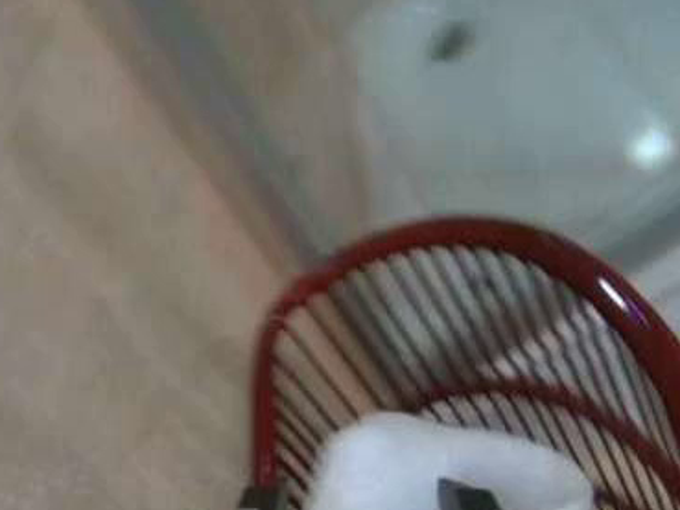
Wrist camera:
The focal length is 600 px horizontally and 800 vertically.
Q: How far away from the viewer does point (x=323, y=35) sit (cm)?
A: It's about 42.4 centimetres away.
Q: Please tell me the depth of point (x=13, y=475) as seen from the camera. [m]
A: I'd estimate 0.220 metres.
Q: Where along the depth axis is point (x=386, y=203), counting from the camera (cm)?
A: That's 48.3 centimetres.
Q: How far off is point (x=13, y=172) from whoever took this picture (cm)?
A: 27.2 centimetres or so.
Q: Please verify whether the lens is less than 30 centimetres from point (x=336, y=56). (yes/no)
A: No.
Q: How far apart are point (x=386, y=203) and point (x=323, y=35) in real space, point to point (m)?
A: About 0.112 metres.
